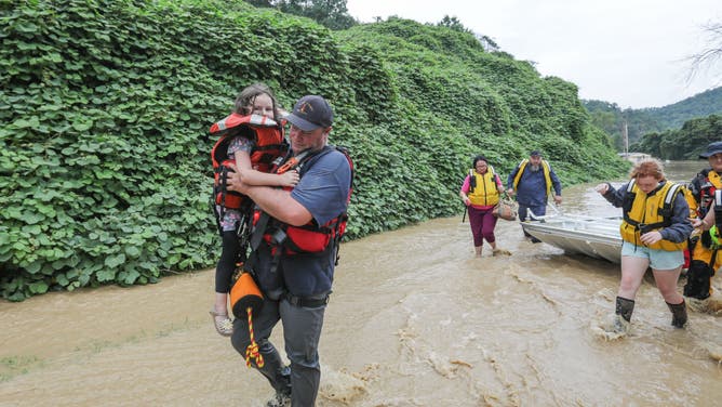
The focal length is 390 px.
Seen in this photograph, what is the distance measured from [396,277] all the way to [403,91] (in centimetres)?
1318

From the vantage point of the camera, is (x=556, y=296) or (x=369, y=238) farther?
(x=369, y=238)

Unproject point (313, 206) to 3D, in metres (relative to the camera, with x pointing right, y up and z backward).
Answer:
(-0.22, -0.01, -1.87)

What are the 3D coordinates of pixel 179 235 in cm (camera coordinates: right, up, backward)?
(-270, -48, -587)

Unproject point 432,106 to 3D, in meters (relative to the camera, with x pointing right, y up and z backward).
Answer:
(3.45, 4.65, -18.92)

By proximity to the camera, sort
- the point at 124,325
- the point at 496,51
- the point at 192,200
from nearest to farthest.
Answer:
1. the point at 124,325
2. the point at 192,200
3. the point at 496,51

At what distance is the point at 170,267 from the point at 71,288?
115cm

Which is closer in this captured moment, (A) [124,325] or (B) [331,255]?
(B) [331,255]

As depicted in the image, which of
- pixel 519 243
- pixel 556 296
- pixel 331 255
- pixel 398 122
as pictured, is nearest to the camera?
pixel 331 255

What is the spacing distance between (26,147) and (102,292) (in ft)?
7.36

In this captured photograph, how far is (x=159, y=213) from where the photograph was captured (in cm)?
589

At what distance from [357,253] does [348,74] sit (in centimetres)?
657

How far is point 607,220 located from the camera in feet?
23.9

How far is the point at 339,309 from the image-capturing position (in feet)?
15.6

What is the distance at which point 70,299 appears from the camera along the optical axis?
4.61 m

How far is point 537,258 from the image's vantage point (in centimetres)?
701

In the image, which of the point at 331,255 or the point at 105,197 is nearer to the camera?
the point at 331,255

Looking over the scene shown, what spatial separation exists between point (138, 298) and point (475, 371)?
3953 millimetres

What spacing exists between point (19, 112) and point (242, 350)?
5414 millimetres

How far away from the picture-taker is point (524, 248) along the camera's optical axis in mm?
7789

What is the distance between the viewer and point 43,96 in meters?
5.68

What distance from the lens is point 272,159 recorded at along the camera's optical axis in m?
2.31

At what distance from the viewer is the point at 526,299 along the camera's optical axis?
4.97m
